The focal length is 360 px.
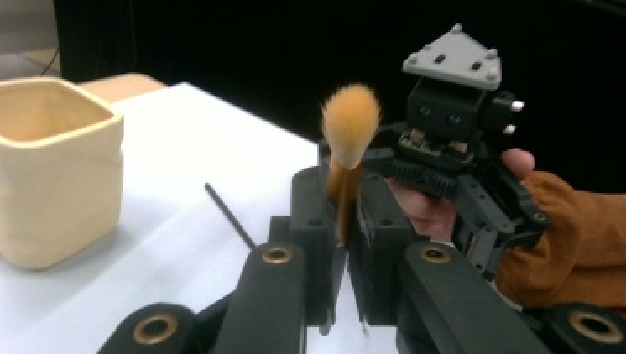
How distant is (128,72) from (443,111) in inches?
51.89

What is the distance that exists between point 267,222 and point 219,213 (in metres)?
0.051

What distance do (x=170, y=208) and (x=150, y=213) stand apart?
0.065 feet

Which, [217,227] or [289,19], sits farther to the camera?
[289,19]

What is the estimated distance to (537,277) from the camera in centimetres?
31.4

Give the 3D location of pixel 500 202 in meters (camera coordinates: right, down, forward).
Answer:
(0.112, 0.015, 0.221)

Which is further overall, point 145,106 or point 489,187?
point 145,106

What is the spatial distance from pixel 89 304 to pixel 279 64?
2.943 ft

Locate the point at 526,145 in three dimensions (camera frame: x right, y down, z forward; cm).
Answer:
(53.3, -8.0, 92.4)

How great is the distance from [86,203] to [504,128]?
0.286 meters

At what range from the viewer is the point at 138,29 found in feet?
3.908

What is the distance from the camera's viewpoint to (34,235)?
0.231 metres

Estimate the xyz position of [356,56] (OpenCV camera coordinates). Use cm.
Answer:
(11.4, -31.9, 95.9)

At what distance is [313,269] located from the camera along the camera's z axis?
0.259 ft

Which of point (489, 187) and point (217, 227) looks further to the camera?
point (217, 227)

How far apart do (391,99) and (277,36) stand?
364 millimetres

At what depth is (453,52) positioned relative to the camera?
0.740ft

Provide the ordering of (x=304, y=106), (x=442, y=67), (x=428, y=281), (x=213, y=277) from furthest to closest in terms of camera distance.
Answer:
(x=304, y=106) > (x=213, y=277) > (x=442, y=67) > (x=428, y=281)

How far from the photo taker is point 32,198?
0.216 metres

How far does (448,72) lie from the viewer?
0.715 ft

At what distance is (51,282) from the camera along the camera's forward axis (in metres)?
0.250

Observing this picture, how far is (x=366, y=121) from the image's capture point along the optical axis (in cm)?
7.7

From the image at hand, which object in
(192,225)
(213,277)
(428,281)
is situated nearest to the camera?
(428,281)
